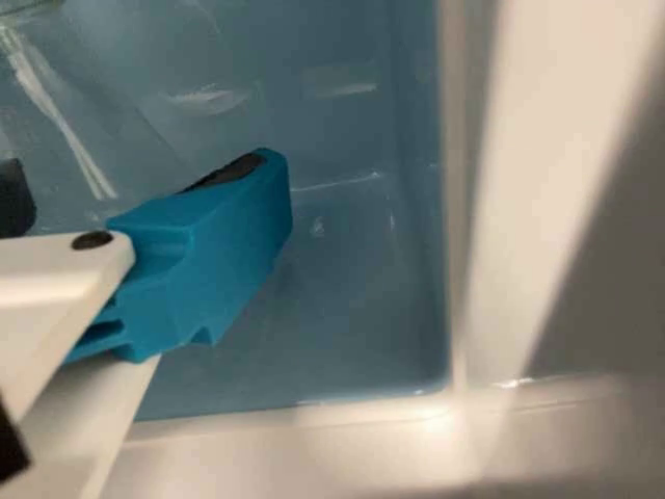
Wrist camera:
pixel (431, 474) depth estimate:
11.9 cm
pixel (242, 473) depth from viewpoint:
12.7 cm
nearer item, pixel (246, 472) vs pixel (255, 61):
Pixel (246, 472)
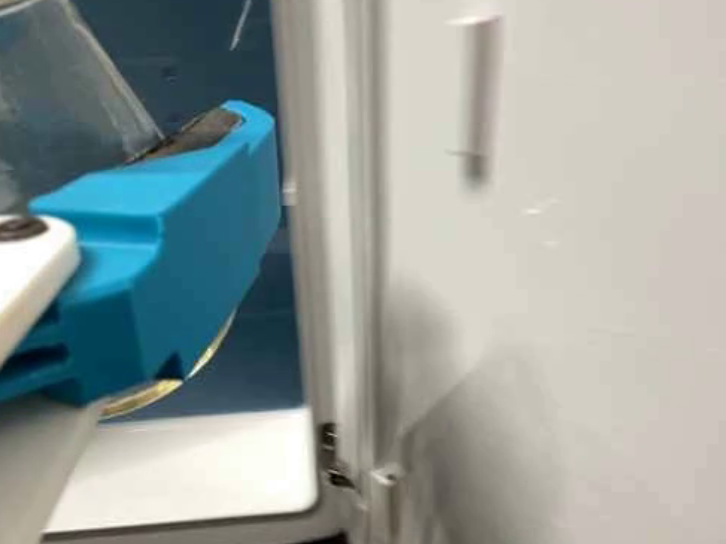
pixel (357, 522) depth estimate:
30.0 cm
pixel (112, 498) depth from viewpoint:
34.5 cm
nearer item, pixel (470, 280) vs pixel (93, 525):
Pixel (470, 280)
